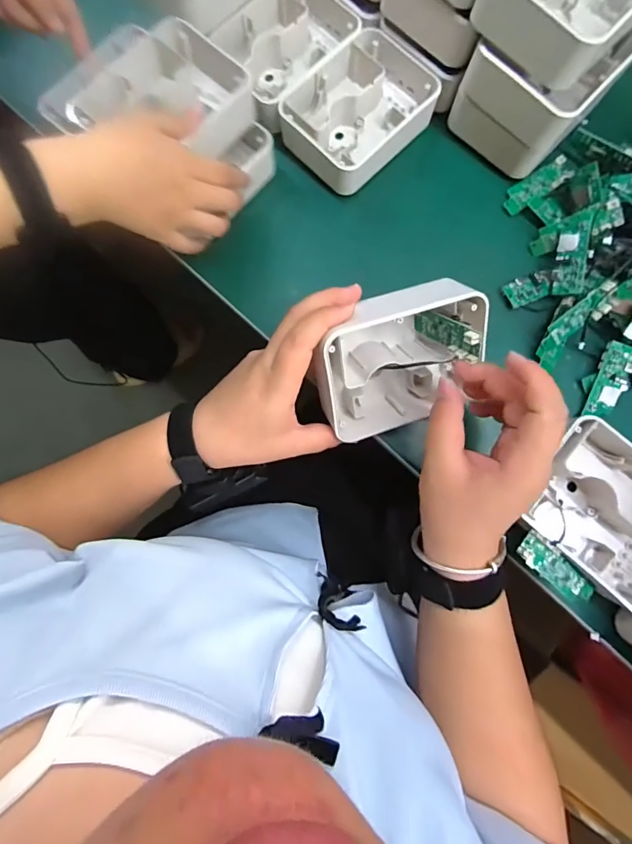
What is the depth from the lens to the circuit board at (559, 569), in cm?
32.6
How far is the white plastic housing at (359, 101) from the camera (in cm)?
40.9
